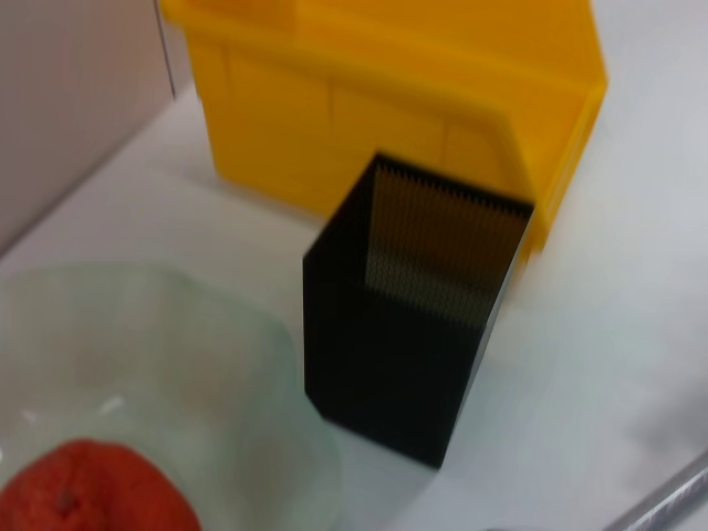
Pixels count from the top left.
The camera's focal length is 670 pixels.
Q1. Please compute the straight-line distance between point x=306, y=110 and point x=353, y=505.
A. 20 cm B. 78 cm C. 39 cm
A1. A

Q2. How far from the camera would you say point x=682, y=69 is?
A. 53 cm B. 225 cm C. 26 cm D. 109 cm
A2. A

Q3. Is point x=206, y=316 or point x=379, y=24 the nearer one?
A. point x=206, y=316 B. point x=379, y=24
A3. A

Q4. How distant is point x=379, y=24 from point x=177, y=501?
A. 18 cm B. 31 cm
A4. B

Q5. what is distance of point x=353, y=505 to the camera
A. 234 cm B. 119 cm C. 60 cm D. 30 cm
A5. D

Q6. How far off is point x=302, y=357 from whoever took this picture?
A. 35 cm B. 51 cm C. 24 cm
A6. A

